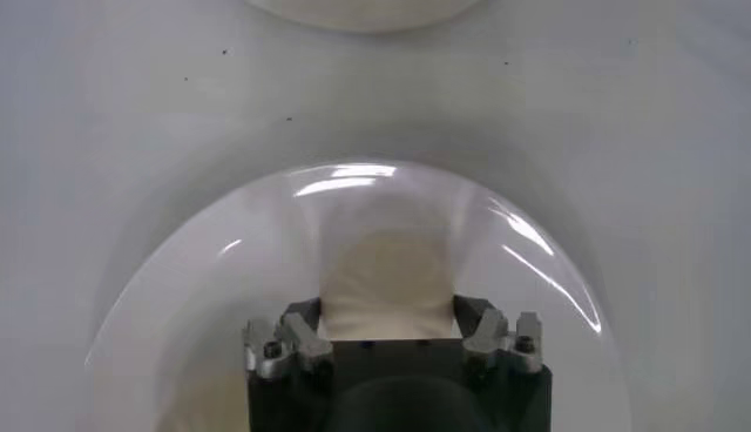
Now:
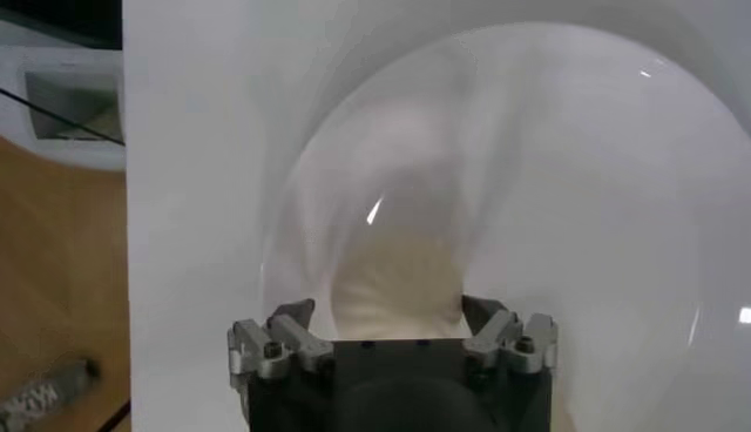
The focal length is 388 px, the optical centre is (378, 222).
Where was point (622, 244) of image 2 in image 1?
hidden
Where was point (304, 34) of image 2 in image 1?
[143, 166]
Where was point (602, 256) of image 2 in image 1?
hidden
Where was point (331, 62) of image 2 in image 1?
[170, 192]
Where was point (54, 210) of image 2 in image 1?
out of view
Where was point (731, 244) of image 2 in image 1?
[578, 351]
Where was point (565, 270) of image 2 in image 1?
hidden
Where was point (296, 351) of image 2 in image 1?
on the gripper
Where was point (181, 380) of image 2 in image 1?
out of view
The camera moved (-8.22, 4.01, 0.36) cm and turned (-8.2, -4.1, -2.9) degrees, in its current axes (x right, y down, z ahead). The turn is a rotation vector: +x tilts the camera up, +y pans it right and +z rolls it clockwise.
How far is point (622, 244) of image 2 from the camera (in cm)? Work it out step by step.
In image 1: hidden, so can't triangulate
Depth: about 25.2 cm
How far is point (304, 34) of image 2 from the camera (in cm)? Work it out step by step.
In image 1: (143, 166)
Lens distortion: small
Without the rotation = (143, 166) rotated by (8.2, 4.1, 2.9) degrees = (177, 100)
Shift in x = 177 - 304 = -127 px
Pixels from centre = 177 - 378 = -201 px
Depth = (focal length * move right - pixels from centre * move ahead) / shift = (388 * (-8.22) - (-201) * 0.36) / (-127) = (-3189.36 - (-72.36)) / (-127) = -3117 / (-127) = 24.5 cm
